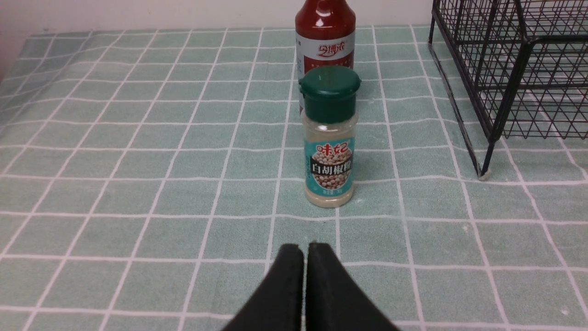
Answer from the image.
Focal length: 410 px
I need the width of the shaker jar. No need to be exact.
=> The shaker jar: about 0.03 m.
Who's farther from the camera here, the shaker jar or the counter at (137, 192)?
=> The counter is the farther one.
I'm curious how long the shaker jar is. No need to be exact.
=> close to 0.11 m
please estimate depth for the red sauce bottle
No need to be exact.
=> Depth: 0.33 m.
